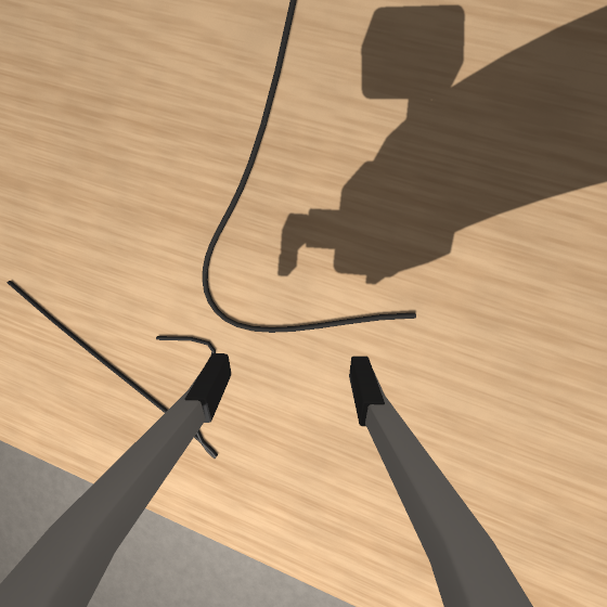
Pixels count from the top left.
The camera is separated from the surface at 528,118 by 17.9 centimetres.
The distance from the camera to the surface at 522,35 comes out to 17.4 centimetres.
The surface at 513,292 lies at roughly 19.4 centimetres from the camera.
